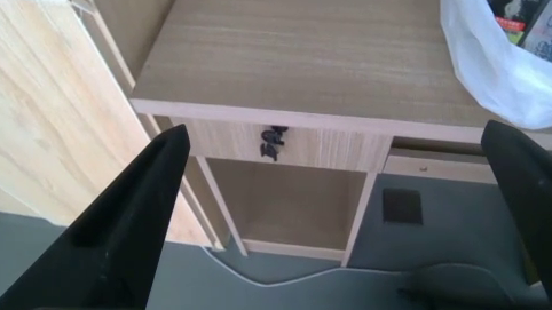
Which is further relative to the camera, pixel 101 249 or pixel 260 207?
pixel 260 207

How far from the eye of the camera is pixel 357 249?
42.85 inches

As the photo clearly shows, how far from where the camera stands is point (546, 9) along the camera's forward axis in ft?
1.612

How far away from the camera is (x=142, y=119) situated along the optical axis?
0.558 metres

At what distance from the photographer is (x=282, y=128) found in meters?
0.487

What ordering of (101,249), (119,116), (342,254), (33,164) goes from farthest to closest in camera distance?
(342,254) → (33,164) → (119,116) → (101,249)

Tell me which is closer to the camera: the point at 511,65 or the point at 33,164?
the point at 511,65

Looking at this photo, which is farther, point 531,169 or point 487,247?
point 487,247

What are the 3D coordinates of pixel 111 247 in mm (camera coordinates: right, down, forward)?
(-35, 20, 84)

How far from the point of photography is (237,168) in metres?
0.849

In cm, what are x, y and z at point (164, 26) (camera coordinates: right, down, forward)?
(-15.2, -17.5, 52.8)

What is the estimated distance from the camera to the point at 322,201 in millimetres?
1021

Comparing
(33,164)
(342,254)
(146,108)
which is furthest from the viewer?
(342,254)

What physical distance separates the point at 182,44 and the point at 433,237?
913 millimetres

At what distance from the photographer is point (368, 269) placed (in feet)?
3.465

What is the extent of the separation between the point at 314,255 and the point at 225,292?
0.862 ft

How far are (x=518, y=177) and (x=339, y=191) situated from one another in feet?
3.061

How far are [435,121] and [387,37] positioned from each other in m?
0.148

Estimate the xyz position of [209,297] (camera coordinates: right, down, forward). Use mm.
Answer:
(-179, 389, 1045)

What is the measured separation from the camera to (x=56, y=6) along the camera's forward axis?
401mm

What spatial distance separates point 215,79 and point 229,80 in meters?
0.017

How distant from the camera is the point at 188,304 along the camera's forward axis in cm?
104.0

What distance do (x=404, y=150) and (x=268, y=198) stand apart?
55.1 centimetres
